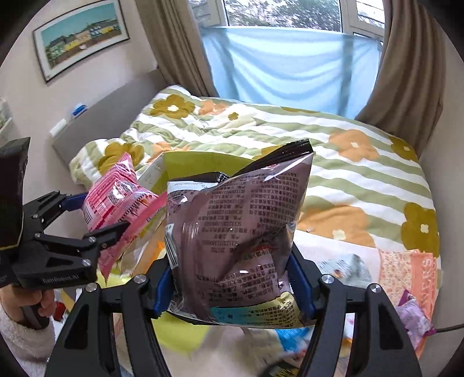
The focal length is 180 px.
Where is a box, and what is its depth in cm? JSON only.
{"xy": [197, 162], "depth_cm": 34.5}
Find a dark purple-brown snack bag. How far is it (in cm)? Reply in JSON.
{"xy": [237, 232], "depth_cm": 8.1}
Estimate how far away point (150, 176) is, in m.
0.347
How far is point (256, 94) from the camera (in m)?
1.230
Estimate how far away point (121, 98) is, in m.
0.923
